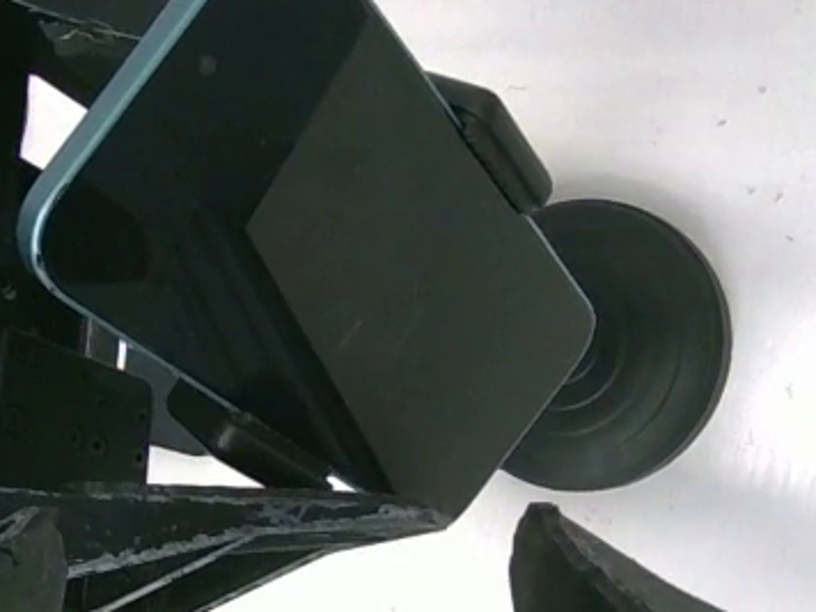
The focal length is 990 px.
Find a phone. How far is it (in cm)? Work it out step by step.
Location: (269, 221)
Edge pixels: (211, 397), (437, 96)
Apparent size = sqrt((437 - 211)^2 + (397 - 96)^2) = 376 px
Real size: about 7.2 cm
Depth = focal length * real size / apparent size = 990 * 7.2 / 376 = 19.0 cm
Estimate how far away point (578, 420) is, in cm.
38.4
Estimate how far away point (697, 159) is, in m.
0.370
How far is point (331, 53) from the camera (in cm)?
17.2
